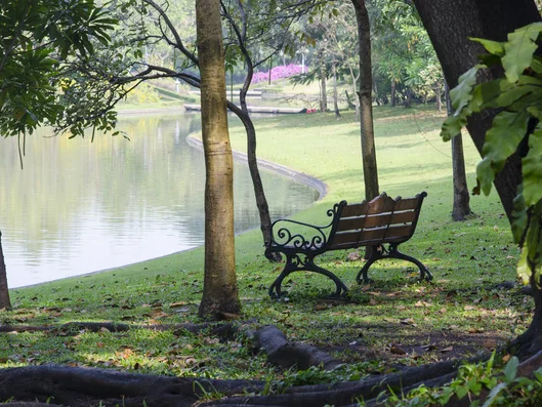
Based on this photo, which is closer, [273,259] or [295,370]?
[295,370]

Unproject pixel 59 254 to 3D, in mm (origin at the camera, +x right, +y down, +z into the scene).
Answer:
(-4851, 1178, 18996)

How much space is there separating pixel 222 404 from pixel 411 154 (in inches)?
1337

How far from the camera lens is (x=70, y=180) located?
32.8 meters

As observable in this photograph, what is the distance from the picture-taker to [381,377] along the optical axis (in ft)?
13.6

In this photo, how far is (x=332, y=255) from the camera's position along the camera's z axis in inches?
535

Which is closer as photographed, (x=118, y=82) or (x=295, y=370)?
(x=295, y=370)

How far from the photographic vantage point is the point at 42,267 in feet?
57.7

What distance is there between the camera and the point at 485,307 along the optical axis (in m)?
7.50

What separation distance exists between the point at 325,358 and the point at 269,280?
5930 millimetres

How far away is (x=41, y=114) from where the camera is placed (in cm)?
1066

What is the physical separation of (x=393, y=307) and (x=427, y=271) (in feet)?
5.12

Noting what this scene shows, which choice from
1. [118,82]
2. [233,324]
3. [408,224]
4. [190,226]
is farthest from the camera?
[190,226]

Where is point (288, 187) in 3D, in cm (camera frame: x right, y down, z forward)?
(67, -63, 3143)

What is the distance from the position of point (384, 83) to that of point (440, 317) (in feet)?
182

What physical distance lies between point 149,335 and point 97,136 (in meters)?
52.1

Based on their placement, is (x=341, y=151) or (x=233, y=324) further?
(x=341, y=151)

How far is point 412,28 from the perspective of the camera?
41.2 metres

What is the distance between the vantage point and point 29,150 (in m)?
47.8

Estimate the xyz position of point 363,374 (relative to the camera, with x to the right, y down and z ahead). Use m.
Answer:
(0.52, 0.97, 4.64)

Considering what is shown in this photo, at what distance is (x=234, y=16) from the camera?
595 inches

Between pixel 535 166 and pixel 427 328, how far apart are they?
3.94 meters

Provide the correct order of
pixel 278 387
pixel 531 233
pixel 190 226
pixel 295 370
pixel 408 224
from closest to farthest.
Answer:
pixel 531 233, pixel 278 387, pixel 295 370, pixel 408 224, pixel 190 226
